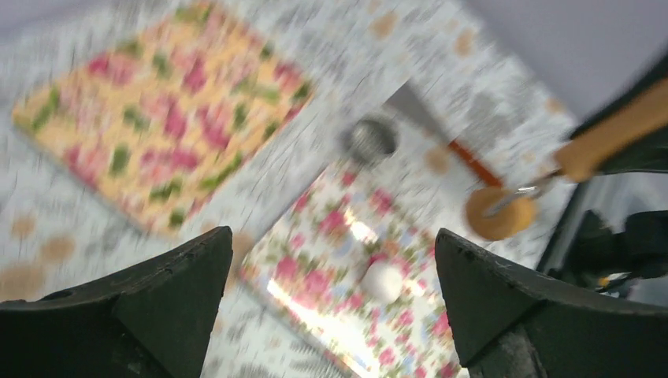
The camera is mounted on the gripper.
Depth-wise, along the approach, the dough seen at (384, 277) lies in front of the fingers by 4.0 inches.
Measured against the claw, the wooden roller seen at (639, 120) lies right.
The distance separating the floral tray seen at (154, 121) from the fingertips is 13.9 inches.
Ignoring sideways offset, the wooden roller seen at (639, 120) is ahead of the fingertips along the gripper's pointing direction by 3.9 inches.
The dough seen at (384, 277) is positioned to the gripper's right.
